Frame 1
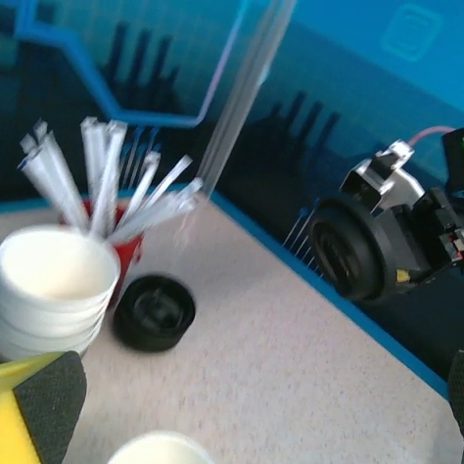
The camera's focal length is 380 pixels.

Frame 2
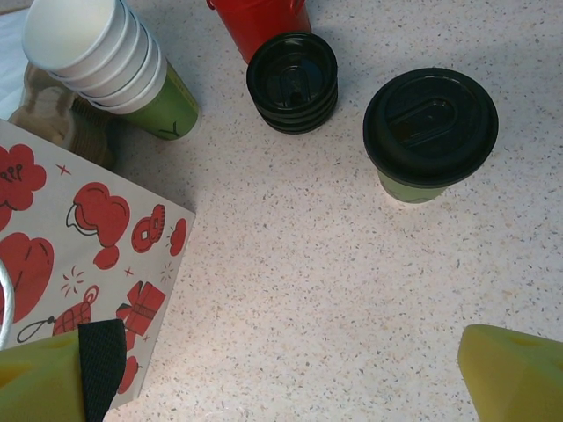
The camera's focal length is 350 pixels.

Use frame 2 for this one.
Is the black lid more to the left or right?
right

